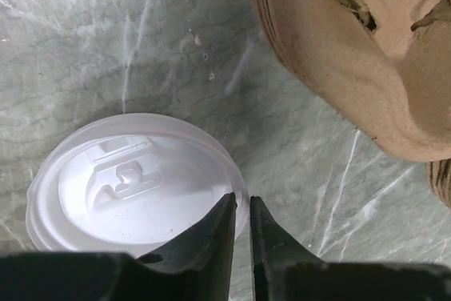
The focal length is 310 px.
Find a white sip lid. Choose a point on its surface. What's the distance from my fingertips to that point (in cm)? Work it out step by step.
Where the fingertips would meet: at (242, 201), depth: about 14.9 cm
White sip lid: at (136, 178), depth: about 15.5 cm
Forward = object depth - fingertip depth = 15.5 - 14.9 = 0.6 cm
Right of the fingertips: about -5.3 cm
Down from the fingertips: about -1.1 cm
Total distance = sqrt(forward^2 + right^2 + down^2) = sqrt(0.6^2 + (-5.3)^2 + (-1.1)^2) = 5.4 cm
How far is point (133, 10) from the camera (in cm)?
11.8
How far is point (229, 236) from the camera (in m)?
0.14
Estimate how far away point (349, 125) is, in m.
0.17
